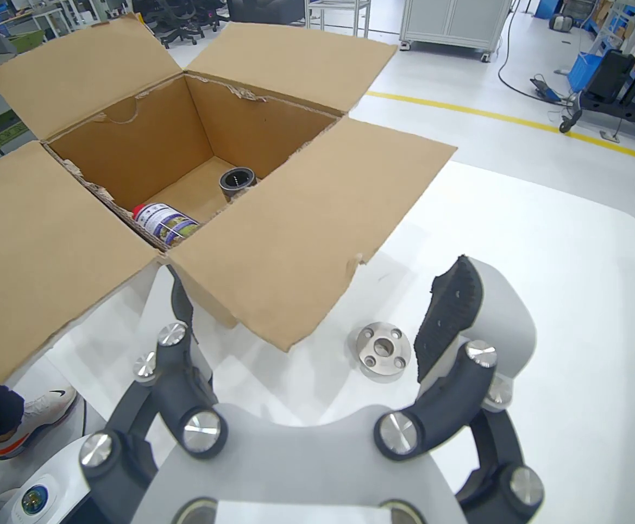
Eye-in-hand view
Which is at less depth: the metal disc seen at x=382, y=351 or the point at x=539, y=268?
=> The metal disc seen at x=382, y=351.
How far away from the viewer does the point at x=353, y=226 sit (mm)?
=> 187 millimeters.
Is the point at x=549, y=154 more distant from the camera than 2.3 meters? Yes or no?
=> No.
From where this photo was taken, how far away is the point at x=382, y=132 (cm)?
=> 25.0 centimeters.
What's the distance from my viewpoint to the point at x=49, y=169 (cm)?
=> 24.5 centimeters.
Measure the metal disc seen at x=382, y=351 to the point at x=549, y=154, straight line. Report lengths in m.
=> 2.001 meters.
